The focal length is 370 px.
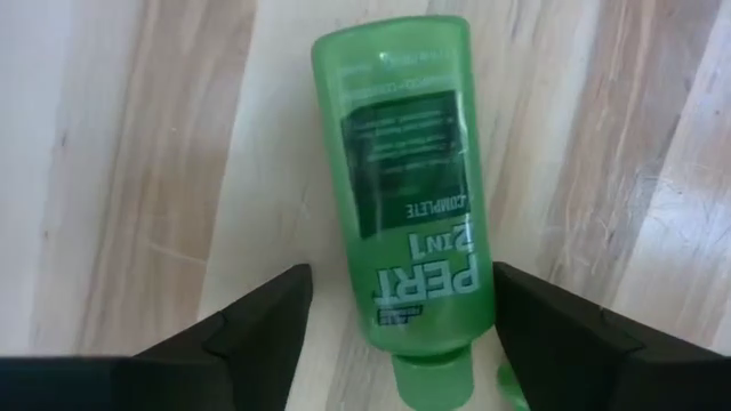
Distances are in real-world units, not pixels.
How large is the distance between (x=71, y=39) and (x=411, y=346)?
0.385 ft

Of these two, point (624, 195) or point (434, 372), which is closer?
point (434, 372)

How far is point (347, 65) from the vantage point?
8.0 centimetres

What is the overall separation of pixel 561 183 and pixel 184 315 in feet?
0.41

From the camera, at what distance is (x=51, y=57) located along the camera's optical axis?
95 millimetres

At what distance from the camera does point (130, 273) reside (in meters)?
0.11

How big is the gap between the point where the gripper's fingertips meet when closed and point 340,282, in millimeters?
20

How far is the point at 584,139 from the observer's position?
0.12m

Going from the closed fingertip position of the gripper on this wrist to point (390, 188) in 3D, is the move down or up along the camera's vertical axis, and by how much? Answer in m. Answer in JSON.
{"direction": "up", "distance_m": 0.024}

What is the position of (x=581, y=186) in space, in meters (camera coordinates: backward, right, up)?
(-0.119, 0.070, 0.007)

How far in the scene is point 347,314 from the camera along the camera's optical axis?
0.12m

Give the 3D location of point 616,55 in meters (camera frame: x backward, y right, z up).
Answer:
(-0.113, 0.077, 0.048)

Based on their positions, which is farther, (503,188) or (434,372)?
(503,188)

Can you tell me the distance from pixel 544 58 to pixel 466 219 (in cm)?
6.2

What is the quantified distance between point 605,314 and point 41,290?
0.14m

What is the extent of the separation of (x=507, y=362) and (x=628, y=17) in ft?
0.37

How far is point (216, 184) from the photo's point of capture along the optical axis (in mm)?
106

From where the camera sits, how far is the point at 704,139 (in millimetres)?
122

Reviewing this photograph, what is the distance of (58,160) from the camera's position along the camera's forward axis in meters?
0.10

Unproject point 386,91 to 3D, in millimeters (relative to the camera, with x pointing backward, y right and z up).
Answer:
(-80, 4, 25)

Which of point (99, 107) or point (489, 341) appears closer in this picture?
point (99, 107)

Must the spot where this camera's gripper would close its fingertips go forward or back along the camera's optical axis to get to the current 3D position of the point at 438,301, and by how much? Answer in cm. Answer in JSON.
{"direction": "back", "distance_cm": 2.1}

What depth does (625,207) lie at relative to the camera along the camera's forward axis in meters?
0.12

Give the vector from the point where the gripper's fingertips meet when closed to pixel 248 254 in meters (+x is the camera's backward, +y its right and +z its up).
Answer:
(-0.001, -0.046, 0.006)

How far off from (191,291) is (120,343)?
2.7cm
